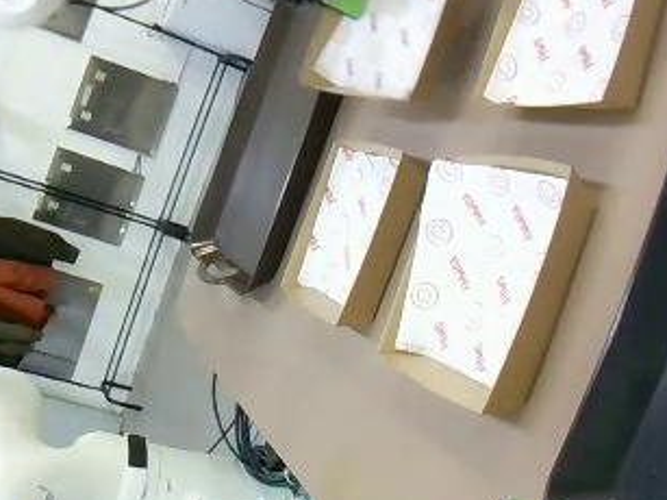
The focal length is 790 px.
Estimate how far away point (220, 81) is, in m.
4.195
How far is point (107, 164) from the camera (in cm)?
414.3
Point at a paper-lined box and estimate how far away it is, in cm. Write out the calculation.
Location: (505, 220)
Opposite edges: (451, 399), (521, 159)
Size in the image = √((521 − 451)² + (399 − 159)²) = 250 px
Real size ≈ 15.4 cm
Depth = focal length × real size ÷ size in the image = 790 × 15.4 ÷ 250 = 48.7 cm
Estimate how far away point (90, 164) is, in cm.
411.7
